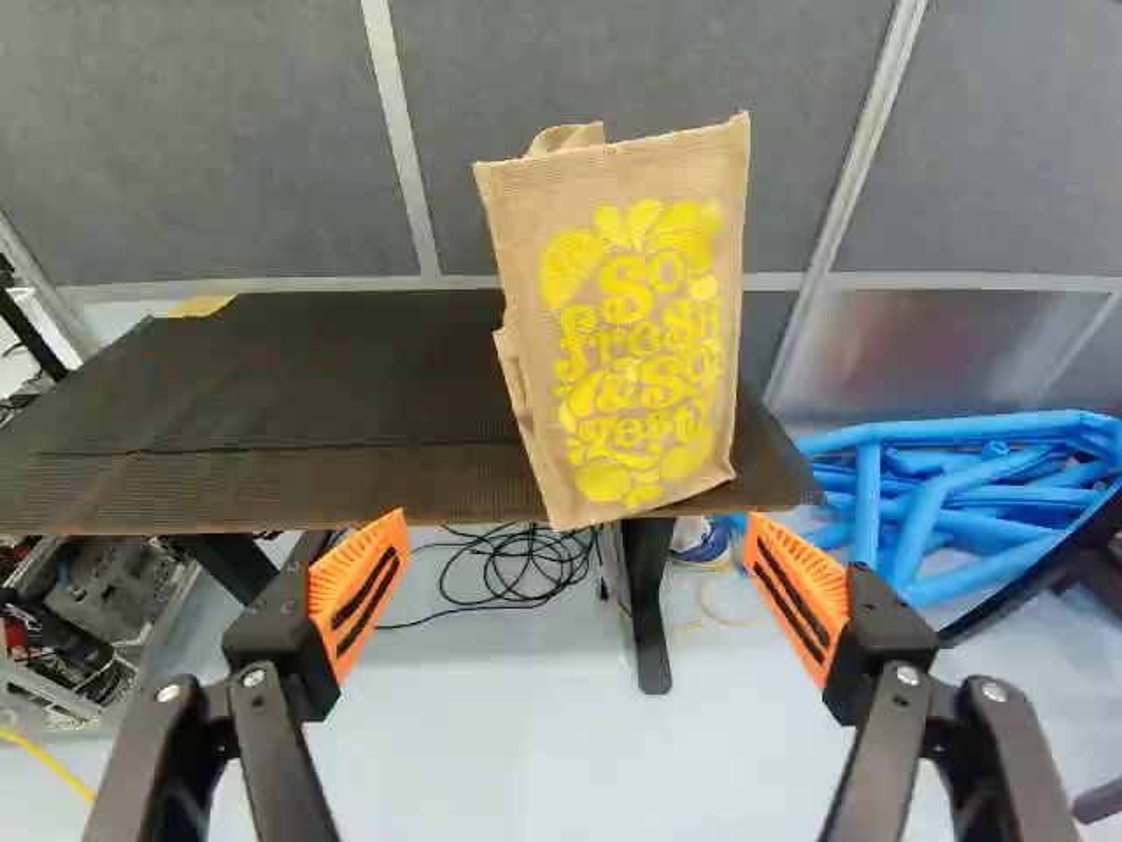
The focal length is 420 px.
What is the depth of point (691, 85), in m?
0.819
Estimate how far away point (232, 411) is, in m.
0.586
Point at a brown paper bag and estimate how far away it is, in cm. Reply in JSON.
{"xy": [640, 327], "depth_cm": 34.9}
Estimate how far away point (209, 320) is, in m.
0.831
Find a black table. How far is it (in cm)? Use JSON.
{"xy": [228, 421], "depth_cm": 56.6}
